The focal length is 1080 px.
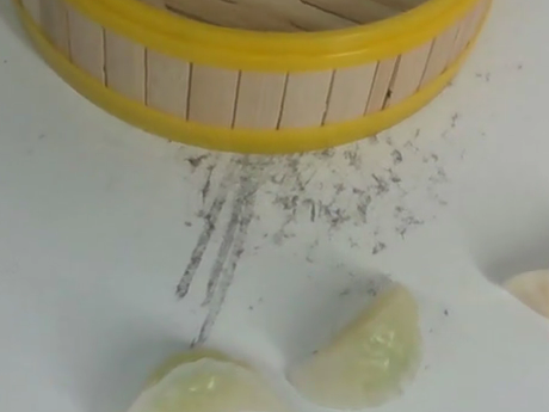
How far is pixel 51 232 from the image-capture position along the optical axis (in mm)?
425

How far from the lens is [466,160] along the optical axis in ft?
1.524

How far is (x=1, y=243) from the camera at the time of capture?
420 millimetres

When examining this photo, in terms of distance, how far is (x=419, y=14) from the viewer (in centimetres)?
41.7

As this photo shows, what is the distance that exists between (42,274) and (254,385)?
0.096 metres

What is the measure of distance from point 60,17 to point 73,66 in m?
0.026

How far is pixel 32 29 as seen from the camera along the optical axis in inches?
18.10

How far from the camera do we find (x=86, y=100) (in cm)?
46.1

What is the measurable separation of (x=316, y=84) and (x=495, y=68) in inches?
4.48

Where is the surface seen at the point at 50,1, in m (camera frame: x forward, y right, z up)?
(0.429, -0.088, 0.080)

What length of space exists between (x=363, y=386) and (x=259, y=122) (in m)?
0.117

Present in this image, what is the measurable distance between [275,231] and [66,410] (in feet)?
0.361

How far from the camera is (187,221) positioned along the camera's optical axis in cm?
43.4

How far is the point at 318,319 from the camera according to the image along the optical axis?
0.416m

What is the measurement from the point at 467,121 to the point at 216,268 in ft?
0.441

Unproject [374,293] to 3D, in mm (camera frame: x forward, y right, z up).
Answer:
(424, 39, -34)

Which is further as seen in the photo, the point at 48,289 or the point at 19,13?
the point at 19,13

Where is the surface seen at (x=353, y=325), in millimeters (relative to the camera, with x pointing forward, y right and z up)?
(394, 29, -44)

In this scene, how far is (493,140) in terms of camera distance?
1.548 feet
